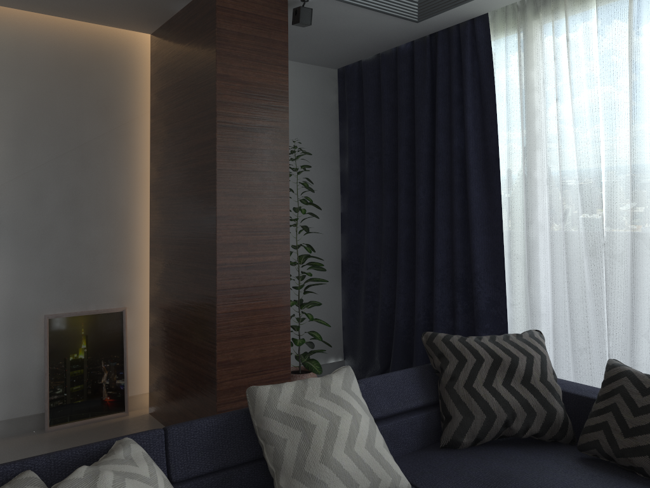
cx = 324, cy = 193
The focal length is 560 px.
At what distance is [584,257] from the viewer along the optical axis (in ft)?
10.2

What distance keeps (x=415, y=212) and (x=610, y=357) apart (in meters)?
1.60

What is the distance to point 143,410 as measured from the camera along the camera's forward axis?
3.78m

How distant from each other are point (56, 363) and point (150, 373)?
58 centimetres

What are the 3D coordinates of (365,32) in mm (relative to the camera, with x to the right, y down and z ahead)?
(277, -1108, 3858)

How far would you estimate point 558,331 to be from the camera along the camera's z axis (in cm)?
319

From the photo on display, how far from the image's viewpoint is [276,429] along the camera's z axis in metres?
1.82

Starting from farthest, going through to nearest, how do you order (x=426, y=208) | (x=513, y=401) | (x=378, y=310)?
(x=378, y=310), (x=426, y=208), (x=513, y=401)

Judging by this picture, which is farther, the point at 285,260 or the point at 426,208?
the point at 426,208

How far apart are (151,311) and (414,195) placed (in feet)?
6.56

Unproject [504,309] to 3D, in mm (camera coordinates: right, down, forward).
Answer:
(1103, 705, 3435)

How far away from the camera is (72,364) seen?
139 inches

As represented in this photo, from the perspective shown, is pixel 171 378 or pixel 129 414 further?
pixel 129 414

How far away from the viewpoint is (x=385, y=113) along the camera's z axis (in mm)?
4272

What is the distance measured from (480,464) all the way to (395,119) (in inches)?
104

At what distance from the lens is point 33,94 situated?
11.5ft

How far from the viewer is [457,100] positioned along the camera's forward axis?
12.3ft

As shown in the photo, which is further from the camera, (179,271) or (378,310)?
(378,310)

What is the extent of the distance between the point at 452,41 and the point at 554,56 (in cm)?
76

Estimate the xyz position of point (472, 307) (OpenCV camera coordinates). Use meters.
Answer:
(0.97, 0.74, 3.68)

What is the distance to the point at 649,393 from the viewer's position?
6.95 ft

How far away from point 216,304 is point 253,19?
1.57 m

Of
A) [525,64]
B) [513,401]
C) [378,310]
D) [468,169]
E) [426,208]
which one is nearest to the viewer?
[513,401]
